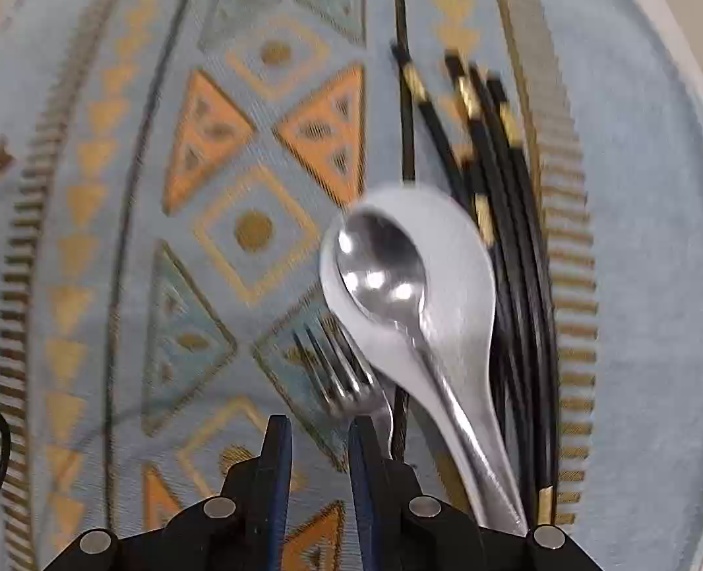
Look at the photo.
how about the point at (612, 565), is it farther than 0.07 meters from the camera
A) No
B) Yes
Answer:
B
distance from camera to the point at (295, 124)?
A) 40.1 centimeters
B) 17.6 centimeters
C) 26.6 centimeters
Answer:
B
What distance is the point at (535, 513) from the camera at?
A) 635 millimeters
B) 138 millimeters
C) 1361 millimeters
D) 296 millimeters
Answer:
B
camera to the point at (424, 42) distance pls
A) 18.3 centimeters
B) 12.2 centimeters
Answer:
A
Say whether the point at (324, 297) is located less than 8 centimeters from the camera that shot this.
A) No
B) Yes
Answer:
A
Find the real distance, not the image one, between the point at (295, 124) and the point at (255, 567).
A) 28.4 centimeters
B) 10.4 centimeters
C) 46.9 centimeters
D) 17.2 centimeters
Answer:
D
